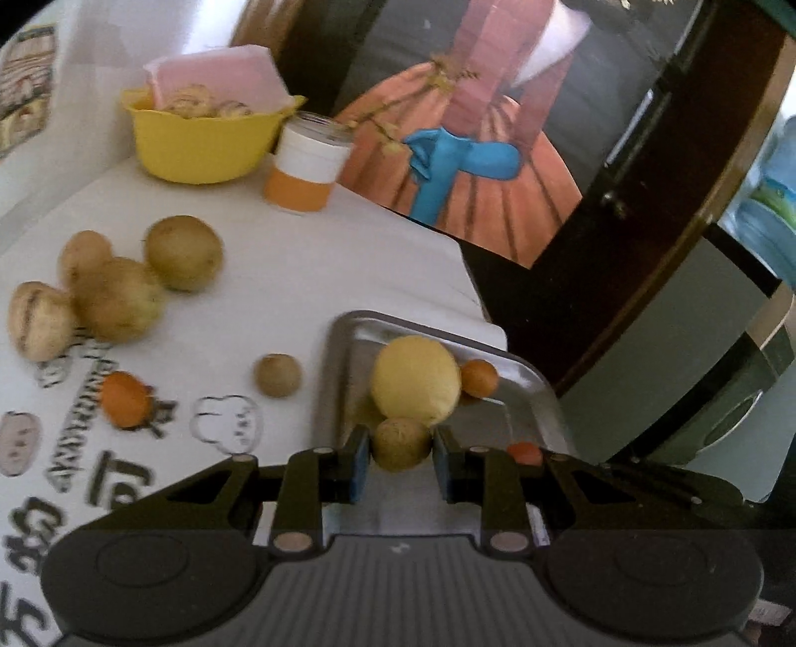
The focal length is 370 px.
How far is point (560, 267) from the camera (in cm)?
88.4
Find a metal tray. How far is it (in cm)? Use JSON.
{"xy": [348, 344], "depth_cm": 26.7}
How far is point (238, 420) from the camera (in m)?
0.191
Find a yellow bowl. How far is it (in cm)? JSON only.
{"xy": [199, 145], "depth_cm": 27.9}
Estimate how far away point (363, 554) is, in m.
0.056
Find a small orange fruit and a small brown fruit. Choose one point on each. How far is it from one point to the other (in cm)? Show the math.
Small orange fruit: pixel (125, 398), depth ≈ 14.3 cm
Small brown fruit: pixel (402, 451), depth ≈ 14.2 cm
Difference in the image plane ≈ 13.7 cm
Depth difference = 14.3 - 14.2 = 0.1 cm
Total distance = sqrt(difference in the image plane^2 + depth difference^2) = sqrt(13.7^2 + 0.1^2) = 13.7 cm
